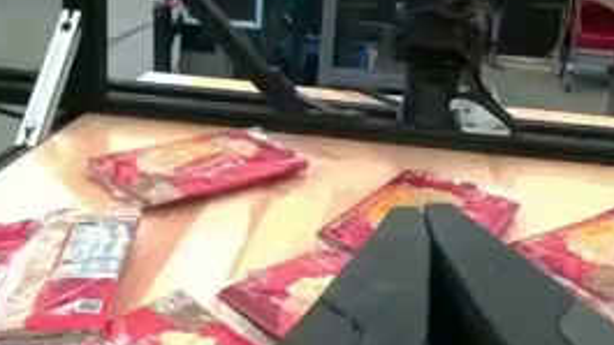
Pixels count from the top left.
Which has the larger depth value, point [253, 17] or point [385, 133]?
Point [253, 17] is the more distant one.
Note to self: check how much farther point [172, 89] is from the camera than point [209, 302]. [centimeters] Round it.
Just about 37 centimeters.
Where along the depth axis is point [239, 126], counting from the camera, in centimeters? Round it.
Estimated at 77 centimeters.
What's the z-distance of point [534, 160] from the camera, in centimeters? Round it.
Roughly 73 centimeters.
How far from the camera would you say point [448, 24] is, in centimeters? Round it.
Close to 71 centimeters.
